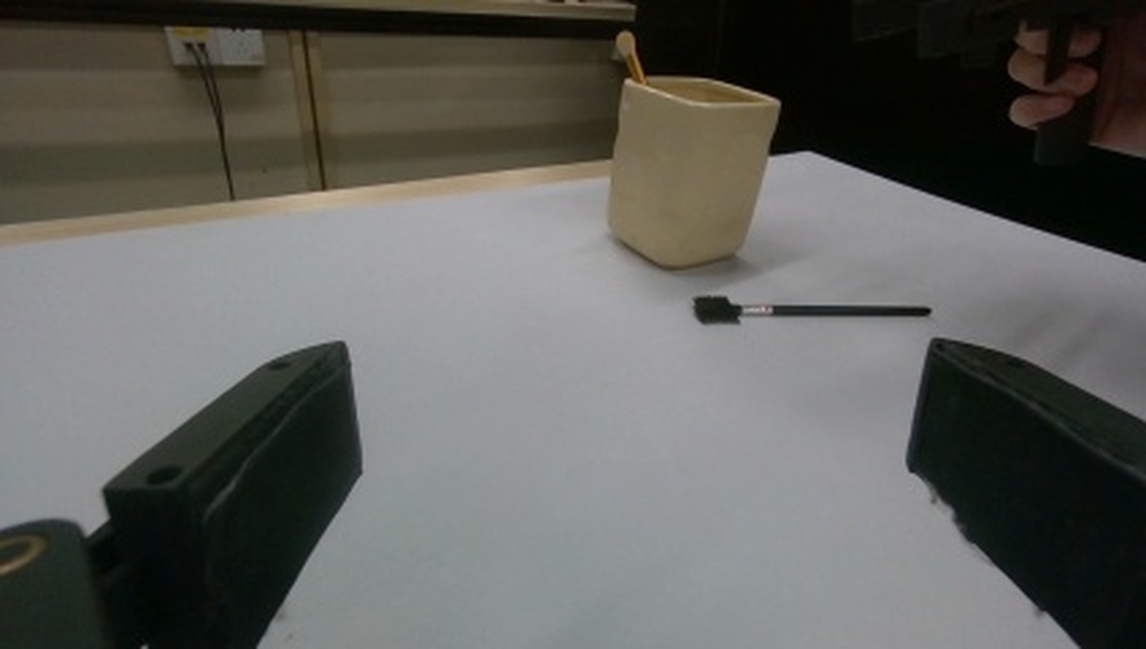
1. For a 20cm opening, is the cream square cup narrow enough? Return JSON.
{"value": true}
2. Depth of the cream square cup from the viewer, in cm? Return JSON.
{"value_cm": 35.9}
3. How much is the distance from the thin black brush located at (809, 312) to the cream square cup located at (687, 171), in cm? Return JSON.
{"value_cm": 11.5}
